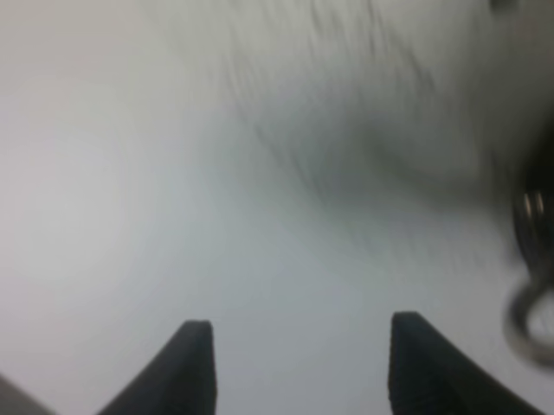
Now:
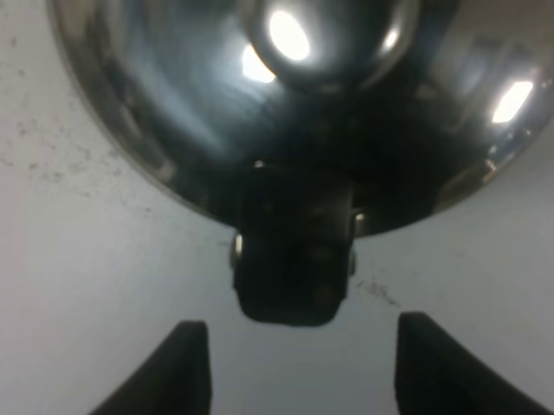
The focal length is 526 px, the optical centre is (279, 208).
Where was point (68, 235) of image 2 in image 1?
[359, 296]
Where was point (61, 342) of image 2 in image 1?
[298, 377]
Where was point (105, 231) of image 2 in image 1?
[388, 303]
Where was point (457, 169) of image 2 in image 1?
out of view
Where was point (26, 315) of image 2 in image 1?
[284, 345]
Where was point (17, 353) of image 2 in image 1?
[256, 373]
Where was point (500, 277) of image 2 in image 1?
out of view
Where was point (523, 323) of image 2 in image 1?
out of view
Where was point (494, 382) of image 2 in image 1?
on the gripper
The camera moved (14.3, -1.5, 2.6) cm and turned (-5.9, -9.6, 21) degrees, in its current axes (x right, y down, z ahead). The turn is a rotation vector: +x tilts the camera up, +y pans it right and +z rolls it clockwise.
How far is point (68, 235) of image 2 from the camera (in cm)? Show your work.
In image 1: (359, 296)
Lens distortion: small
Without the rotation = (359, 296) rotated by (5.9, 9.6, -21) degrees = (467, 193)
Parallax in x = 467 - 68 = 399 px
Pixels from centre = 467 - 279 = 188 px
Depth = (focal length × move right - pixels from centre × move ahead) / parallax = (526 × 14.3 - 188 × 2.6) / 399 = (7521.8 - 488.8) / 399 = 7033 / 399 = 17.6 cm
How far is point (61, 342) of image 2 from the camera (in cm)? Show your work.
In image 1: (298, 377)
Lens distortion: small
Without the rotation = (298, 377) rotated by (5.9, 9.6, -21) degrees = (434, 290)
Parallax in x = 434 - 61 = 373 px
Pixels from centre = 434 - 279 = 155 px
Depth = (focal length × move right - pixels from centre × move ahead) / parallax = (526 × 14.3 - 155 × 2.6) / 373 = (7521.8 - 403) / 373 = 7118.8 / 373 = 19.1 cm
